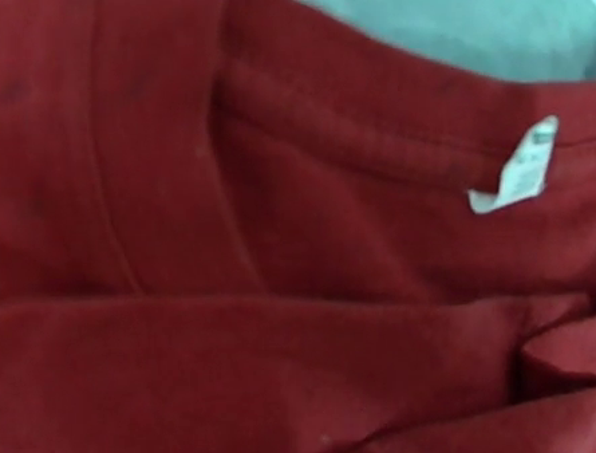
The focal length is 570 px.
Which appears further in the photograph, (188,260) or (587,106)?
(587,106)

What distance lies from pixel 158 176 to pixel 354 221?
4.0 centimetres

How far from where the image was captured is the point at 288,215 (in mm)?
104

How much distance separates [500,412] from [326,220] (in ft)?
0.217

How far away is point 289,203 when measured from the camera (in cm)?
10.4

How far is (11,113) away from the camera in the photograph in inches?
3.26

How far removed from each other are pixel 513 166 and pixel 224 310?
0.246 ft

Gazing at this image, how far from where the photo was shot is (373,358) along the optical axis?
112 mm

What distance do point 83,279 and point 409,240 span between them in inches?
2.63

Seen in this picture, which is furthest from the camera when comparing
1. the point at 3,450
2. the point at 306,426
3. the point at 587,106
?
the point at 587,106

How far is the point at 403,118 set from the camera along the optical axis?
113mm

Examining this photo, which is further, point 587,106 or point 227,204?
point 587,106

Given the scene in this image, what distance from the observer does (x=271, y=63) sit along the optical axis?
10.1 cm

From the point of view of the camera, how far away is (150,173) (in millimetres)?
90

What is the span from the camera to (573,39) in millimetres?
137

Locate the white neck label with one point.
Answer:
[513,165]

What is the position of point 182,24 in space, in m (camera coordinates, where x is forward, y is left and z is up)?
(0.091, 0.021, 0.034)

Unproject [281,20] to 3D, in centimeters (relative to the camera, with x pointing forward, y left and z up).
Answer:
(10.0, 0.4, 3.8)
